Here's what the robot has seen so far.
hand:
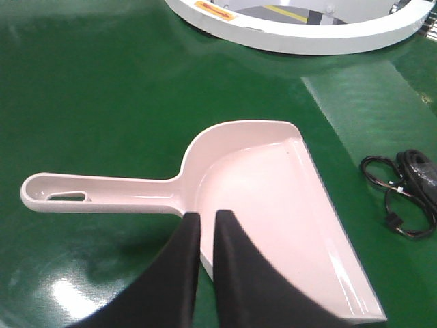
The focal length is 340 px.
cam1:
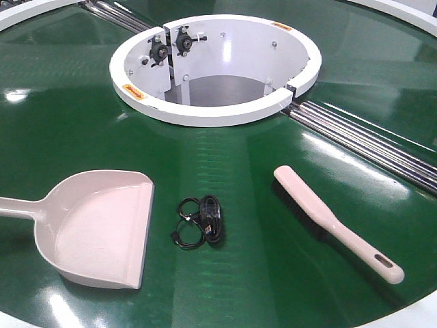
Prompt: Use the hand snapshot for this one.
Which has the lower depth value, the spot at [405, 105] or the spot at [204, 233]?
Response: The spot at [204, 233].

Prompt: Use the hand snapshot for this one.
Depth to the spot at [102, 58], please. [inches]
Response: 21 inches.

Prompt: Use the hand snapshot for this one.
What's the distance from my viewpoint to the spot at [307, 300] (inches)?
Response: 3 inches.

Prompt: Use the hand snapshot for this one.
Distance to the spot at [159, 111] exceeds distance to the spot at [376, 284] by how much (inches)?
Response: 6 inches.

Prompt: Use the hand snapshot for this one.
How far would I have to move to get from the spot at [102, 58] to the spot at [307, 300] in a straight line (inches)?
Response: 21 inches.

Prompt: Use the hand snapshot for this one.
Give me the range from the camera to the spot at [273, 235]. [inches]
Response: 13 inches.

